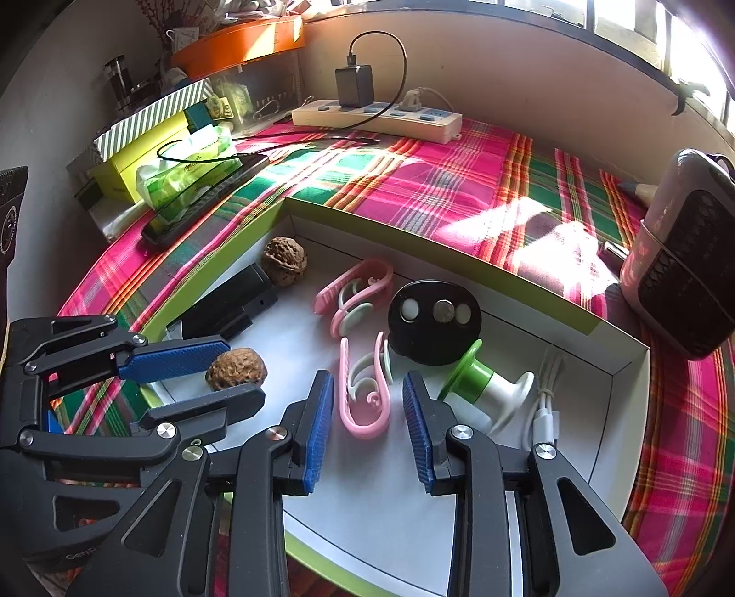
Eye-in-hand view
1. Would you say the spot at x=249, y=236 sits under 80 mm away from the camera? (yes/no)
no
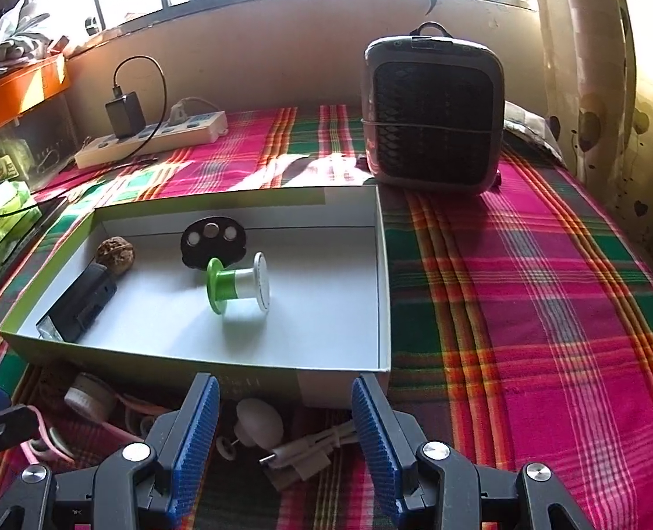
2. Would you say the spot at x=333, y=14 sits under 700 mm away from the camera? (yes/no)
yes
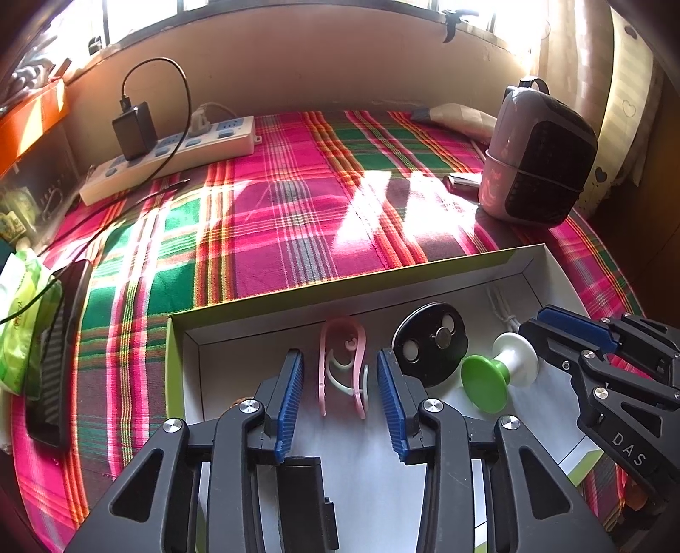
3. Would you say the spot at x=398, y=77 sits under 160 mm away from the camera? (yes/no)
no
